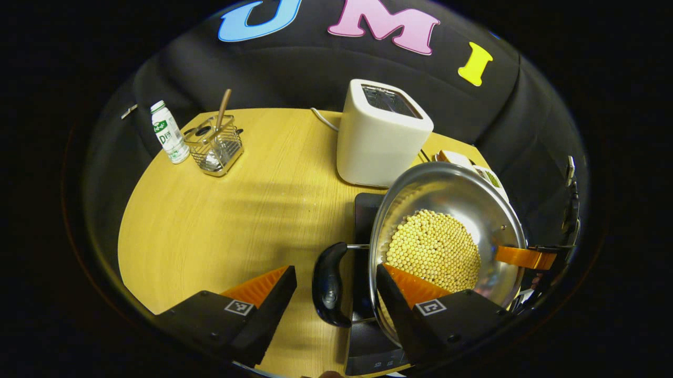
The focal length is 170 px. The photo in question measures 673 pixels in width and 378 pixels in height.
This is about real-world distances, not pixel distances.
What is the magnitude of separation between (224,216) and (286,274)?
0.643 ft

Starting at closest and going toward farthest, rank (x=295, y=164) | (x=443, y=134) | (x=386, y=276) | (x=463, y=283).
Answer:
1. (x=386, y=276)
2. (x=463, y=283)
3. (x=295, y=164)
4. (x=443, y=134)

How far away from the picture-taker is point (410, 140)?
0.730 feet

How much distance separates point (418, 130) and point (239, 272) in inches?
13.78

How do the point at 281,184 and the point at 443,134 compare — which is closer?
the point at 281,184

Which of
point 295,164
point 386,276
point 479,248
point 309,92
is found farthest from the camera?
point 309,92

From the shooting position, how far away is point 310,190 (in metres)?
0.306

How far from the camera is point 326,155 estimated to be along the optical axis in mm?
367

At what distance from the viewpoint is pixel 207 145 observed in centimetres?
22.6

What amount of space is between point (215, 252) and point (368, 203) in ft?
0.881

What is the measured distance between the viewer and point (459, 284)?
17.1cm

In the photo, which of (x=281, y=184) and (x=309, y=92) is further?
(x=309, y=92)

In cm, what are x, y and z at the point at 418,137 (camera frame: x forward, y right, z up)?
(21.6, 11.3, 9.1)

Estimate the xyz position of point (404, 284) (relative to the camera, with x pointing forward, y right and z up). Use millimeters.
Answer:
(104, 48, -79)

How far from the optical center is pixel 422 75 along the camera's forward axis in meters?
0.429

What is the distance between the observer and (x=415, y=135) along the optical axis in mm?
214

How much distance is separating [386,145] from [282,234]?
8.67 inches

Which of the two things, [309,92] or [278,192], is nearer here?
[278,192]

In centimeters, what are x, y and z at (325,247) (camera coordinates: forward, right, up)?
(24.6, -2.3, -9.4)

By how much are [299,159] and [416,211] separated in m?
0.256

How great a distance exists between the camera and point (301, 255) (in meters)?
0.232

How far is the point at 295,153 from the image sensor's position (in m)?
0.359

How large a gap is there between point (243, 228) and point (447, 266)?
328 millimetres
